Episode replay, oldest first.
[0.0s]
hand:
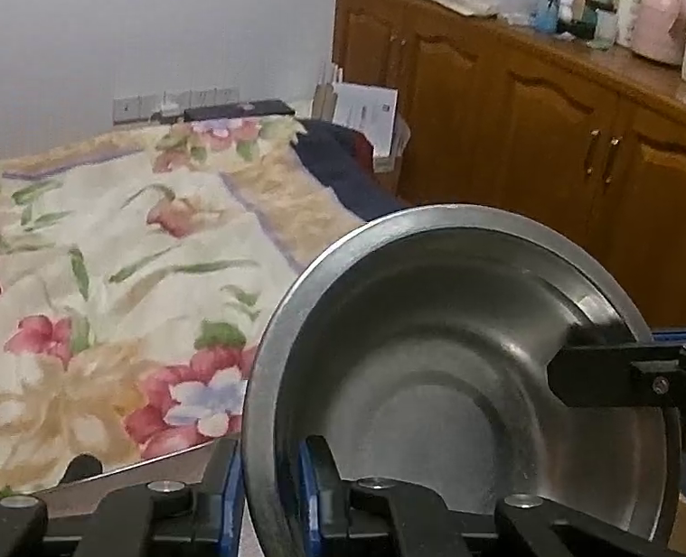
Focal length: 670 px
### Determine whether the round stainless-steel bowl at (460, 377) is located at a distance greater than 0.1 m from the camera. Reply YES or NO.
YES.

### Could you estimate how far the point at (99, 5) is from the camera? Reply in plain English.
I'd estimate 1.779 m.

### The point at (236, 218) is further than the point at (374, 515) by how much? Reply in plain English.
About 0.977 m further away.

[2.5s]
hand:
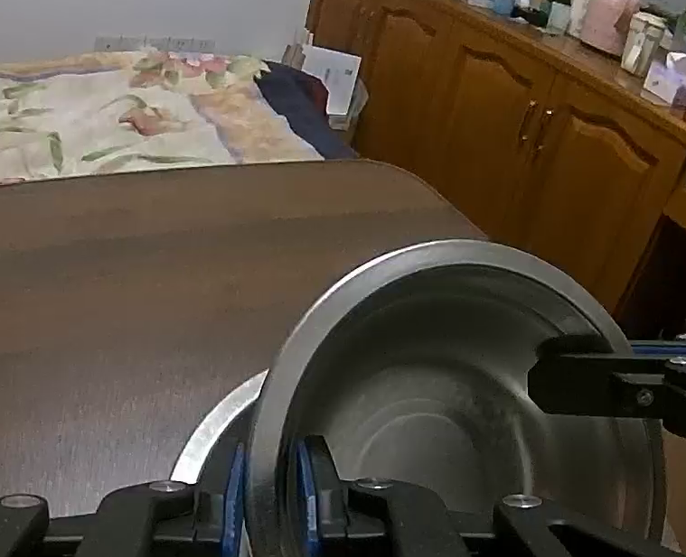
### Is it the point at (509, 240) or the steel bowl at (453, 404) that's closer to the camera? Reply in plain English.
The steel bowl at (453, 404), it seems.

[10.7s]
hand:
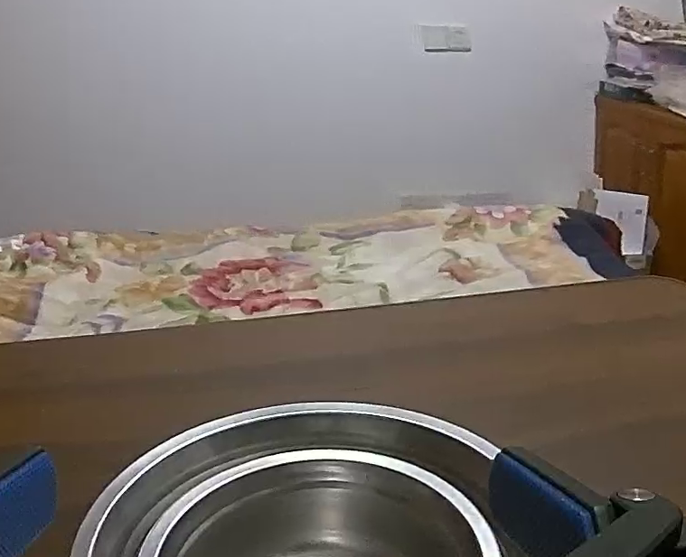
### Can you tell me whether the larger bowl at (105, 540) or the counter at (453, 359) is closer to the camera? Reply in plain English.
The larger bowl, by the look of it.

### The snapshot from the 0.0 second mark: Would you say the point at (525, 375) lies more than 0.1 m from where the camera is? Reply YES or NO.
YES.

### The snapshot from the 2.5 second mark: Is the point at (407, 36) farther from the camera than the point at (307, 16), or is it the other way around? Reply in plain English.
The point at (307, 16) is further away.

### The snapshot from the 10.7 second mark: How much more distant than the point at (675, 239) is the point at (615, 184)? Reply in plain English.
About 0.344 m further away.

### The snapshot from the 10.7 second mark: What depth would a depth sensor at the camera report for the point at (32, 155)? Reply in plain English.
Roughly 2.156 m.

